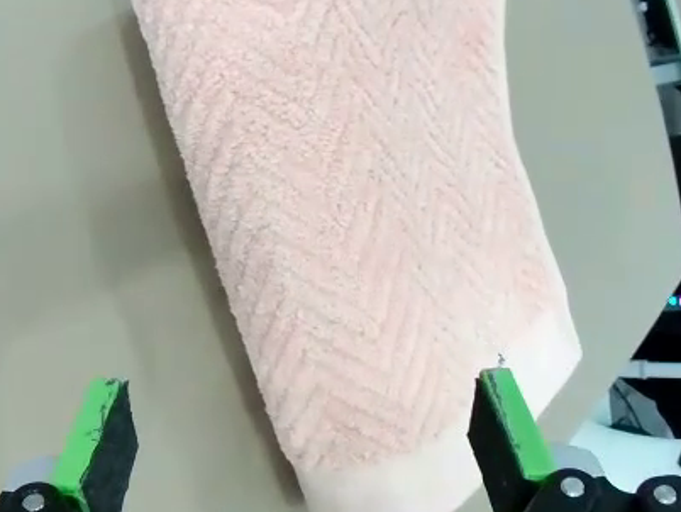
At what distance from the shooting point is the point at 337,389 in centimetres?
22.9

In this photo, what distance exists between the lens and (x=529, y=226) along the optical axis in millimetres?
315

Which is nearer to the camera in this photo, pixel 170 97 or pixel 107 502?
pixel 107 502

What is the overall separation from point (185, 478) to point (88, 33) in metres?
0.185

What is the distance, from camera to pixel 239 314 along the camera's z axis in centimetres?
22.8

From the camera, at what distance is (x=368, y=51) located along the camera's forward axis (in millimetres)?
237

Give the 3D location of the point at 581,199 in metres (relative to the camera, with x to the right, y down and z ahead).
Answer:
(0.210, -0.047, 0.505)

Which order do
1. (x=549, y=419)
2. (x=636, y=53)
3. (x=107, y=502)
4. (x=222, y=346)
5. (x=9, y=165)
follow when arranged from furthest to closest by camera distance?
(x=636, y=53)
(x=549, y=419)
(x=222, y=346)
(x=9, y=165)
(x=107, y=502)

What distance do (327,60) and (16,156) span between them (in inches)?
4.79

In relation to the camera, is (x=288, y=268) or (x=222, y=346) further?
(x=222, y=346)

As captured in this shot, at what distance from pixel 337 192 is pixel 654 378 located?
1987 millimetres

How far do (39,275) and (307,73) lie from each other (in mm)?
123

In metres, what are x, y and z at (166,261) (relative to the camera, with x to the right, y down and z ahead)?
(-0.069, 0.003, 0.239)

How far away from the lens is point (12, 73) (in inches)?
7.71

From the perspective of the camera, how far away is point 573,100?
0.511 metres

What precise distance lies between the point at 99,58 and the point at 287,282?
11.5 cm

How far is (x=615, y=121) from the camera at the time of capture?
58.6 centimetres

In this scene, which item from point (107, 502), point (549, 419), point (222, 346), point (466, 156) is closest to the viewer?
point (107, 502)

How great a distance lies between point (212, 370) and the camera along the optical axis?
0.250 m

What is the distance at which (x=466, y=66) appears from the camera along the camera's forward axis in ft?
0.921

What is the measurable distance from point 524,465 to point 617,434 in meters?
0.720

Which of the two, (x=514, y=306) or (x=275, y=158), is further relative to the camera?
(x=514, y=306)

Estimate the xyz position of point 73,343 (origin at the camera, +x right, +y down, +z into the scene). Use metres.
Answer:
(-0.097, 0.033, 0.210)
